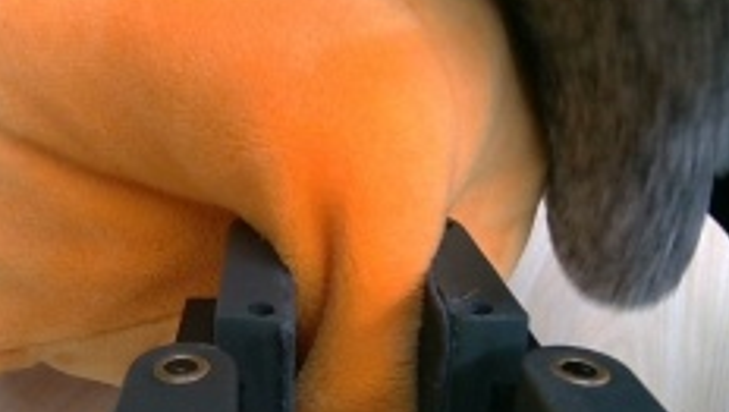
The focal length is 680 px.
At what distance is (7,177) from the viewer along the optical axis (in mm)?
87

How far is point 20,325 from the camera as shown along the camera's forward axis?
0.098 metres

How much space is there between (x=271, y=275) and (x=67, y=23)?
0.037 meters

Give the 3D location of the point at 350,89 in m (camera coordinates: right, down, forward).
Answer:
(-0.002, -0.013, 0.075)

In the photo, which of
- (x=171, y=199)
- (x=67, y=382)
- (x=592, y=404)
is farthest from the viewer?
(x=67, y=382)

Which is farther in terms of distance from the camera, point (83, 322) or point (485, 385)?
point (83, 322)

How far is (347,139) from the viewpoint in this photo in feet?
0.248

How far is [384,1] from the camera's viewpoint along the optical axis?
77 mm

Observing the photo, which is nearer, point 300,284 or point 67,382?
point 300,284

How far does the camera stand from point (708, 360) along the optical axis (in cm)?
33.2

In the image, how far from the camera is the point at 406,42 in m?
0.077

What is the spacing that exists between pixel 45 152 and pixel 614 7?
0.083 m

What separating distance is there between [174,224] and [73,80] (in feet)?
0.081

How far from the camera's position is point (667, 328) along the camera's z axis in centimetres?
32.6

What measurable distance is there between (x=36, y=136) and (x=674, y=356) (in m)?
0.301

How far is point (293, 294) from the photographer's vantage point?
80mm

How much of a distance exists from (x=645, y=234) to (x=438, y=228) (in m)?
0.061

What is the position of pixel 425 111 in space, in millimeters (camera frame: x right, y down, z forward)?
(6, -10, 77)

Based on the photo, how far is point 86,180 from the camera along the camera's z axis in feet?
0.286

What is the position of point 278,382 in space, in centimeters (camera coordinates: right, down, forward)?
(-1.0, 2.0, 7.6)

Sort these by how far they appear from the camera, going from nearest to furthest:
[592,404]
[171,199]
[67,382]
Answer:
[592,404] < [171,199] < [67,382]
